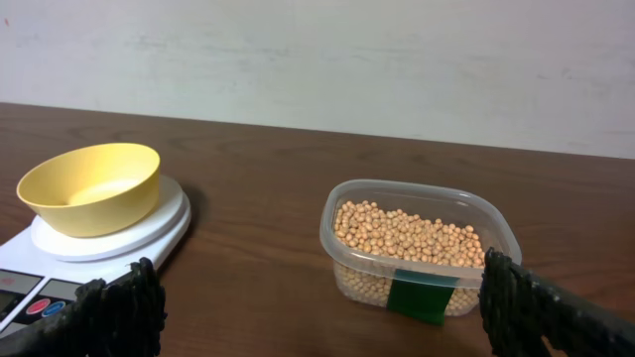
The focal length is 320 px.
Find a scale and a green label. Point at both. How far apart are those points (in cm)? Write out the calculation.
Scale: pixel (52, 262), depth ≈ 29.3 cm
Green label: pixel (418, 298), depth ≈ 25.8 cm
Gap in the image plane ≈ 32.5 cm
Depth gap = 29.3 − 25.8 = 3.5 cm
Distance = √(gap in the image plane² + depth gap²) = √(32.5² + 3.5²) = 32.7 cm
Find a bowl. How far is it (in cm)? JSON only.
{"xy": [89, 189], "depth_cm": 34.5}
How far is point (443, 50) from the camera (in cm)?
52.3
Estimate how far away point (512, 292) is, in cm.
8.2
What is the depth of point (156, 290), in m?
0.09
